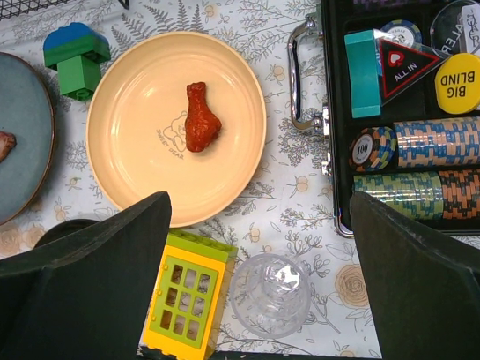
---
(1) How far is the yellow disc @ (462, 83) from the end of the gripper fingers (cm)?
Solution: 22.5 centimetres
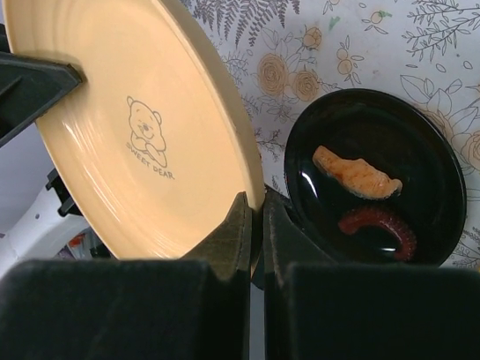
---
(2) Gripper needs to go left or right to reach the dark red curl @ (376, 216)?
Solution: right
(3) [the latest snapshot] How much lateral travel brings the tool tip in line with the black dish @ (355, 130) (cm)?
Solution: right by 7.2 centimetres
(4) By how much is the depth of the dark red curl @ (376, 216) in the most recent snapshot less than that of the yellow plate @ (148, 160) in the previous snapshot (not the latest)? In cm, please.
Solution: 11.7 centimetres
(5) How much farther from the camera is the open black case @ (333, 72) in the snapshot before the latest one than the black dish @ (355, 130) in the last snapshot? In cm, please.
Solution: 4.1 centimetres
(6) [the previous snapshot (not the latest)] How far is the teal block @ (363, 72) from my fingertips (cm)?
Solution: 21.0 centimetres
